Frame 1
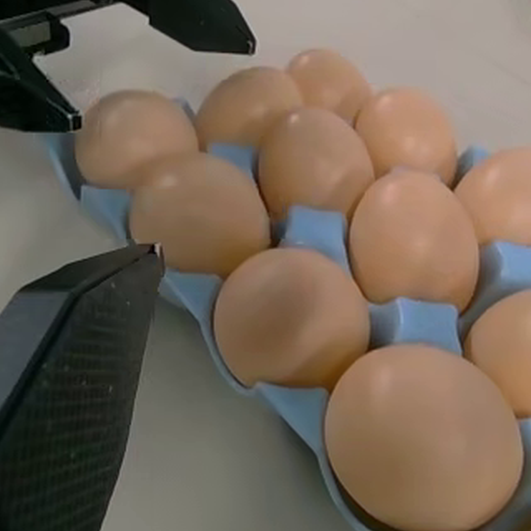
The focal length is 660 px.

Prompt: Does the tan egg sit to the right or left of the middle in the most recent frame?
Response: Right

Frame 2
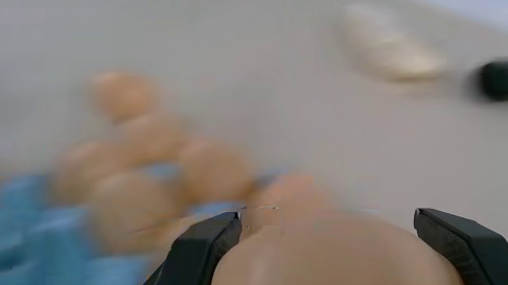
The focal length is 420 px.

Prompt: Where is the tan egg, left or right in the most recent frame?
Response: Left

